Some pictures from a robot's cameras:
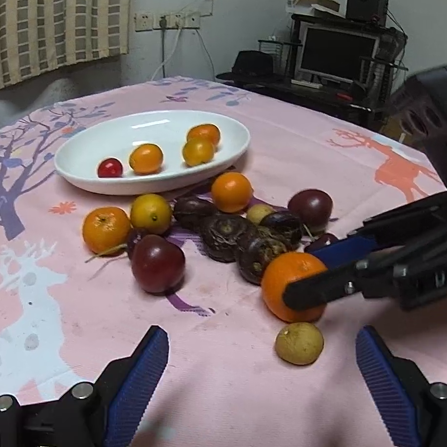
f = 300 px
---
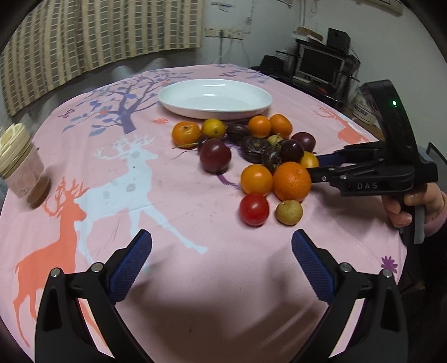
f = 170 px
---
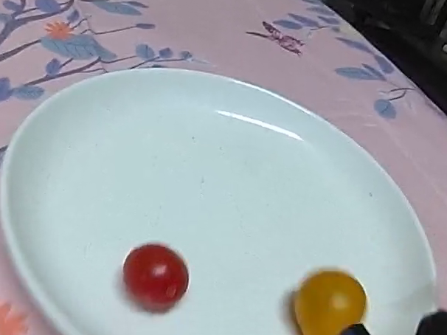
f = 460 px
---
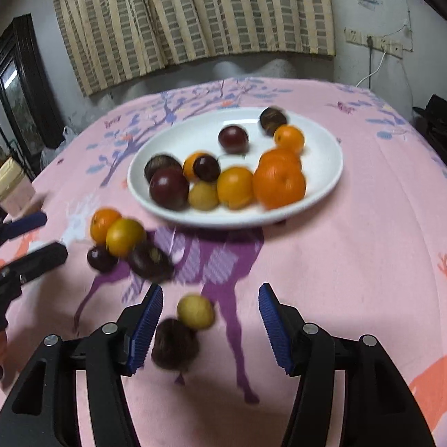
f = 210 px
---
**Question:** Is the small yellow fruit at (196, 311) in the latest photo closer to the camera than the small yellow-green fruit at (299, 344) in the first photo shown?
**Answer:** Yes.

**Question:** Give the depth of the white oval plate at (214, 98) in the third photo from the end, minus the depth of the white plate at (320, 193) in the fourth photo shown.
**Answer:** 9.0 in.

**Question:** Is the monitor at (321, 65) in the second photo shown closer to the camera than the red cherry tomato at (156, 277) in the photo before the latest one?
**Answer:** No.

